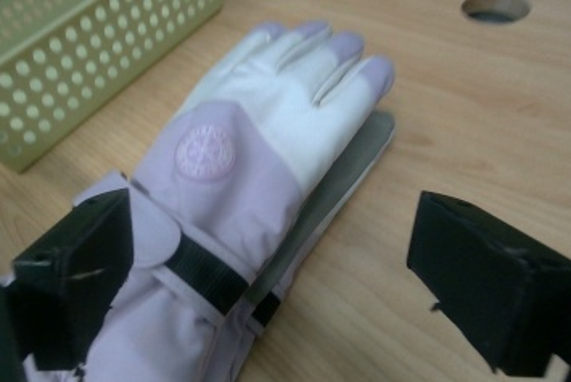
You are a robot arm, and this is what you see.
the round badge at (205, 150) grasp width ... 3 centimetres
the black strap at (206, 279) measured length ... 3 centimetres
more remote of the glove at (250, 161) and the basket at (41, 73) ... The basket
